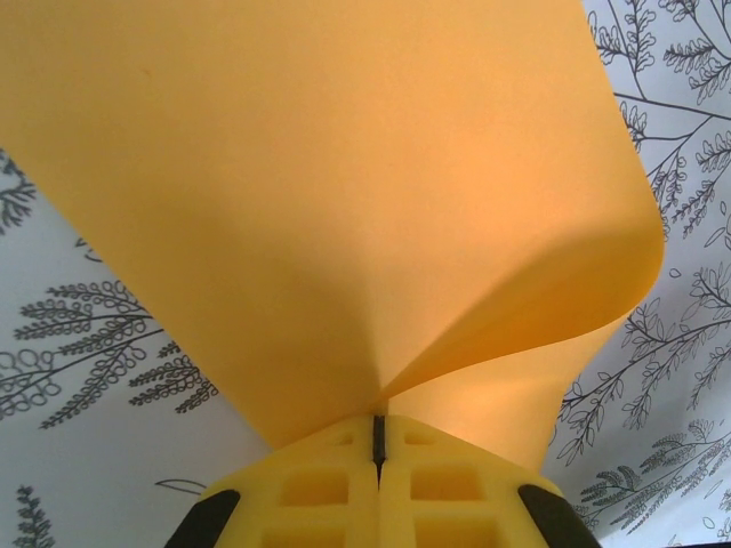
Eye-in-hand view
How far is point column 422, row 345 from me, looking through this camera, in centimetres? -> 9.2 cm.
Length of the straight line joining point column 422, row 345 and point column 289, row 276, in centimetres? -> 3.2 cm.
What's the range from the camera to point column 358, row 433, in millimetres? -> 81 mm.
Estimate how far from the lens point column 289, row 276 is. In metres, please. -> 0.077 m.
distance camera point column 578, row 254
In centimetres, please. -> 10.2 cm.
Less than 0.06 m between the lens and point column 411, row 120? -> No.
